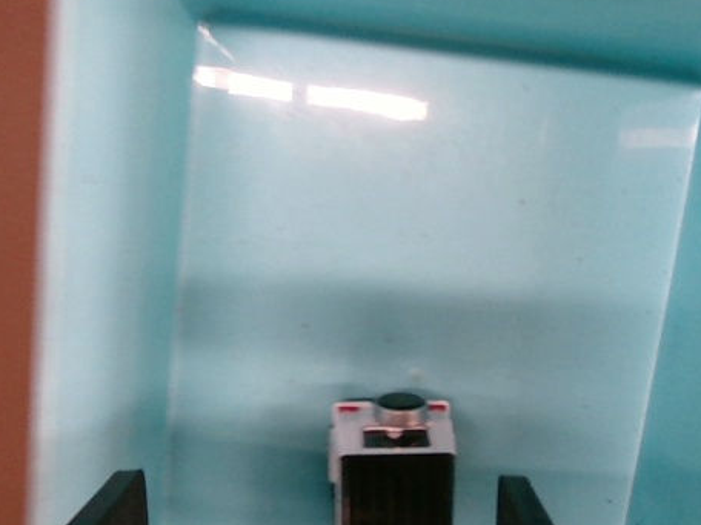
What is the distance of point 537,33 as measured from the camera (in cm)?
23.3

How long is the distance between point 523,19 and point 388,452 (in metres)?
0.170

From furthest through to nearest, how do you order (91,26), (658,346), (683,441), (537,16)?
1. (658,346)
2. (683,441)
3. (537,16)
4. (91,26)

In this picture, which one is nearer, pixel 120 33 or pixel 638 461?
pixel 120 33

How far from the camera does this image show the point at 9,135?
0.850 ft

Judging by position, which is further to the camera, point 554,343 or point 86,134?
point 554,343

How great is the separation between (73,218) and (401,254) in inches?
5.47

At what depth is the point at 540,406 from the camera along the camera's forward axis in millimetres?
272

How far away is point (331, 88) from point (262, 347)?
11.8 cm

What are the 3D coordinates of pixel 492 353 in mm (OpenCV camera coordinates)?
(65, 42, 269)

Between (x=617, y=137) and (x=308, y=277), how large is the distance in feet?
0.490

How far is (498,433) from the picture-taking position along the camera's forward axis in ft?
0.897

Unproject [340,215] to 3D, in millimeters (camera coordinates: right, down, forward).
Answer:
(-4, -20, 262)

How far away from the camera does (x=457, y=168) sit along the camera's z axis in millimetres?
260

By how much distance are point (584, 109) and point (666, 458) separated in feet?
0.516

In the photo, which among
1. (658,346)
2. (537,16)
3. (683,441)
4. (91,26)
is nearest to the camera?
(91,26)

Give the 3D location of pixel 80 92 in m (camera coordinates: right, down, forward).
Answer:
(-0.074, -0.047, 0.165)

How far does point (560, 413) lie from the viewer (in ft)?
0.895

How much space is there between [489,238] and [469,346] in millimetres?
50

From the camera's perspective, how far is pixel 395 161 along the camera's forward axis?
0.260m

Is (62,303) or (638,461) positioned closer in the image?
(62,303)

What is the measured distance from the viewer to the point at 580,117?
25.8cm

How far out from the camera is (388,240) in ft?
0.864
